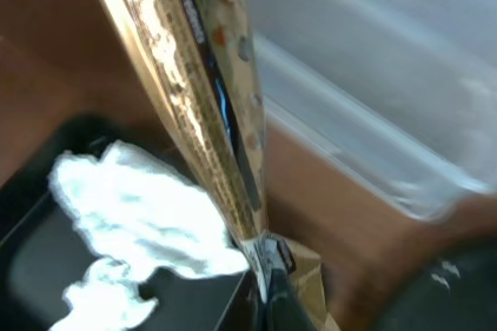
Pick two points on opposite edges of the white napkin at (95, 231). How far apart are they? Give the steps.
Real size ≈ 15.7 cm
Opposite edges: (55, 165), (146, 317)
Size in pixels = √((146 − 55)² + (317 − 165)²) = 177 px
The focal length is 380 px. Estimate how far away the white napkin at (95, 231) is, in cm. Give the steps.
Depth = focal length × real size / size in pixels = 380 × 15.7 / 177 = 33.7 cm
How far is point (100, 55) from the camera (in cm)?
41.4
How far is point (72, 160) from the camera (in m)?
0.344
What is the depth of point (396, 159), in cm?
37.1
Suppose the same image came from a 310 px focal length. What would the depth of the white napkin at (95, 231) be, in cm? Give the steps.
Depth = focal length × real size / size in pixels = 310 × 15.7 / 177 = 27.5 cm
